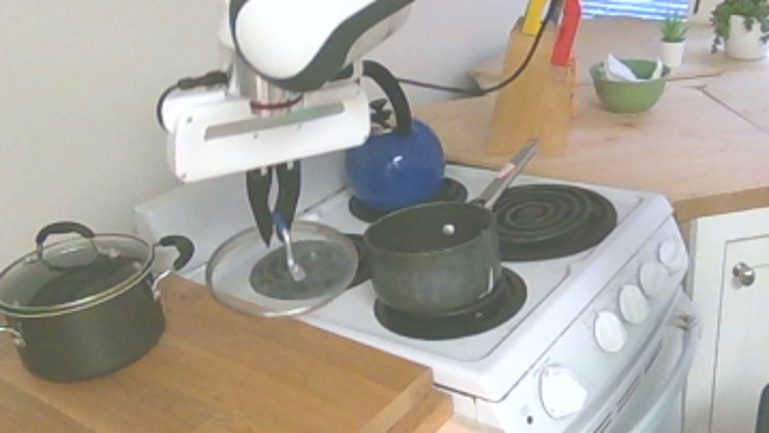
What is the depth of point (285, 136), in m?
0.835
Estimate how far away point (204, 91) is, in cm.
78.7
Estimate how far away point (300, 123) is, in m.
0.837
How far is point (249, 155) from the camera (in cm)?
82.3
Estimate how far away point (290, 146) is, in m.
0.842
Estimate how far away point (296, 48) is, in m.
0.638
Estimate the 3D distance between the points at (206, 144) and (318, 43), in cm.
21.4
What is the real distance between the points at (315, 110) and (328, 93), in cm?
2.6
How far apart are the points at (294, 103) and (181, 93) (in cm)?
10.3
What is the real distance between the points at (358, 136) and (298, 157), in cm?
6.5
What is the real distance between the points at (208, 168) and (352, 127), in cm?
14.9
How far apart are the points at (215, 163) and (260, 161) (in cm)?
4.5
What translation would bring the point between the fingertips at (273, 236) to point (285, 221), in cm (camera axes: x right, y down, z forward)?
1.6, -1.6, -1.4
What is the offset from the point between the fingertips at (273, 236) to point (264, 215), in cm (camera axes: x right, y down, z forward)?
-0.3, -2.3, -3.1
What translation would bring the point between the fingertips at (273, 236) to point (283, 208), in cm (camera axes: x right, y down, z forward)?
1.5, -3.0, -2.2
